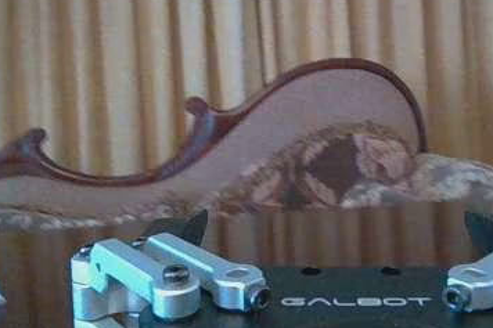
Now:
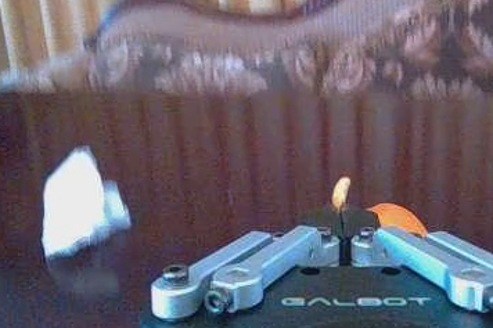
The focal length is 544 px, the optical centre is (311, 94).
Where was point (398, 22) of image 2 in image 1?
[246, 177]
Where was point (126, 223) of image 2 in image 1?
[0, 299]
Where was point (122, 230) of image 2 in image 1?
out of view
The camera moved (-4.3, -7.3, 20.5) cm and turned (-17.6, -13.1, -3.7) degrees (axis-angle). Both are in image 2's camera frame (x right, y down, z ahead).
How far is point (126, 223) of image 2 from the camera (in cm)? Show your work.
In image 1: (0, 299)
Lens distortion: small
With the camera's turn undone = (0, 299) rotated by (17.6, 13.1, 3.7) degrees = (155, 99)
Disparity in y = 99 - 223 = -124 px
Pixels from centre = 99 - 94 = 5 px
Depth = (focal length * move down - pixels from centre * move ahead) / disparity = (544 * (-7.3) - 5 * 20.5) / (-124) = (-3971.2 - 102.5) / (-124) = -4073.7 / (-124) = 32.9 cm
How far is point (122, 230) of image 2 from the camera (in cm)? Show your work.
In image 1: out of view, so can't triangulate
Estimated depth ~ 32.5 cm
